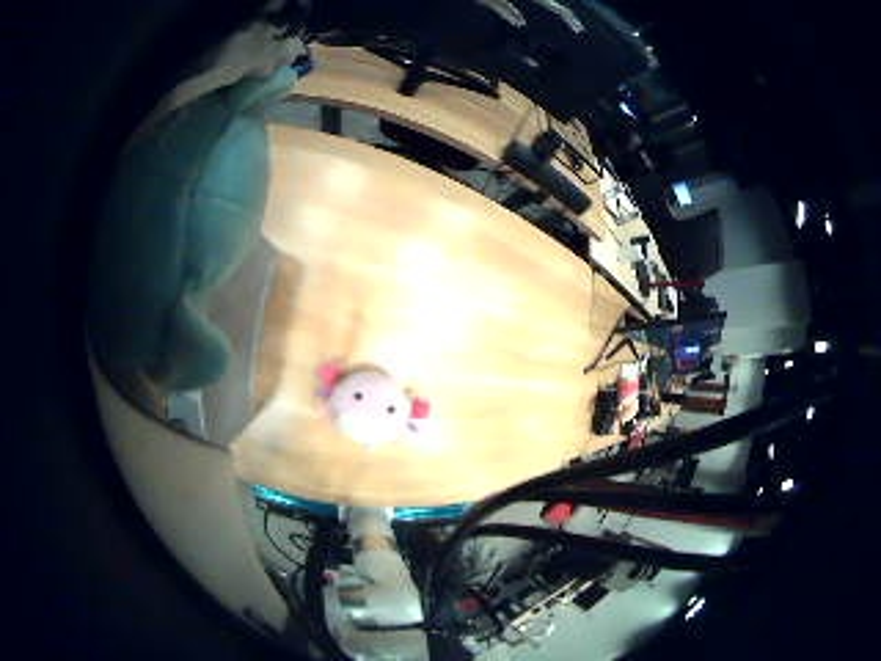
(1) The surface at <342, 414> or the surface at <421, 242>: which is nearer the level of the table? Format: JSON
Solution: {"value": "surface at <421, 242>"}
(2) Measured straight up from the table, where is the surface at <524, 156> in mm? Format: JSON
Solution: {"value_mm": 114}
